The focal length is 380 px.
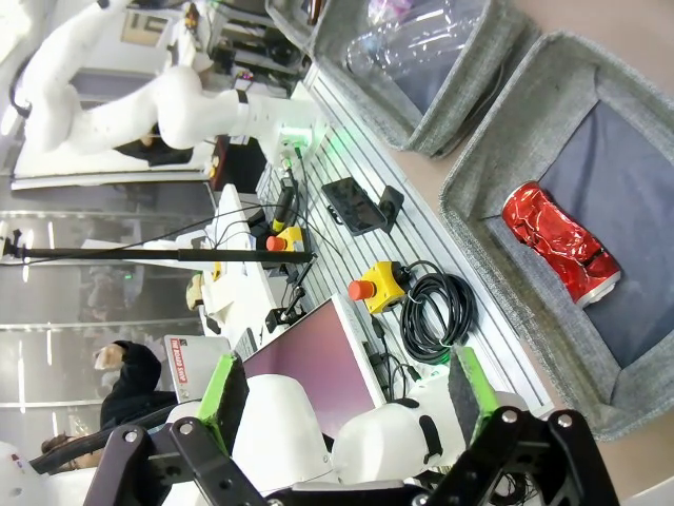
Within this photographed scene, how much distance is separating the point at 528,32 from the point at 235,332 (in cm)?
109.3

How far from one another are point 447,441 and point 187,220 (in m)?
3.565

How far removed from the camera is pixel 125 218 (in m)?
3.194

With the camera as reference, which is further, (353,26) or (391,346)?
(391,346)

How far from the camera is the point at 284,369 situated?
88.1 cm

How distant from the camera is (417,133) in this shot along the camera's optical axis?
39.3 cm

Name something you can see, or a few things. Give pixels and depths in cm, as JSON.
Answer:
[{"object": "red can", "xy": [557, 242], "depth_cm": 30.6}]

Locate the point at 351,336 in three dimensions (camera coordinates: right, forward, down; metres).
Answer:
(0.028, 0.782, 0.157)

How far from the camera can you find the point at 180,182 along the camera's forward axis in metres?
3.756

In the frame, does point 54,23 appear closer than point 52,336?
No

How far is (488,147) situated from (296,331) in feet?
2.138

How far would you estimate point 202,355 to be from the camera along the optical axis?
1.095 metres

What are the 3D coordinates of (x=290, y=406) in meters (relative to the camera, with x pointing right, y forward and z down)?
(-0.053, 0.401, 0.161)

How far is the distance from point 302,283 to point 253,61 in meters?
1.642

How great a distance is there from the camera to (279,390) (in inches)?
16.23

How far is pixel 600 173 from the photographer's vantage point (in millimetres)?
295

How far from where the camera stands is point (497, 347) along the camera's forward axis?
0.564 meters

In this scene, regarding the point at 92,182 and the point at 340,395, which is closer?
the point at 340,395
